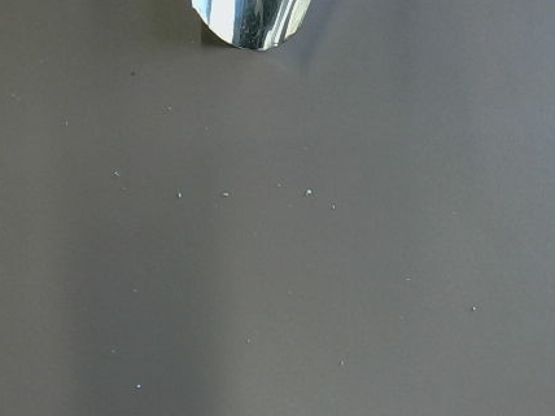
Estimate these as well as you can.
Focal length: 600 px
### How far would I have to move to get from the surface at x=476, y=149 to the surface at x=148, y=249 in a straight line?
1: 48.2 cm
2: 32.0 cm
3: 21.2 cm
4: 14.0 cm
3

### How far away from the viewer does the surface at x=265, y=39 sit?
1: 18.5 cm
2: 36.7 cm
2

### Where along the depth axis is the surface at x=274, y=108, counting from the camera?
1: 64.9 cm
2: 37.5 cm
2

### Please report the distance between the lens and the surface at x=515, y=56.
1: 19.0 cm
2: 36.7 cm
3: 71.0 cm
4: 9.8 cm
2

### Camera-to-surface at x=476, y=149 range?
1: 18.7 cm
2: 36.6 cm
2

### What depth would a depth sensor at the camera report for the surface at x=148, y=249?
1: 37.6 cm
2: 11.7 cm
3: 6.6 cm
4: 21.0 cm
1

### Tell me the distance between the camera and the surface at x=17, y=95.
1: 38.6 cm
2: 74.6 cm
1

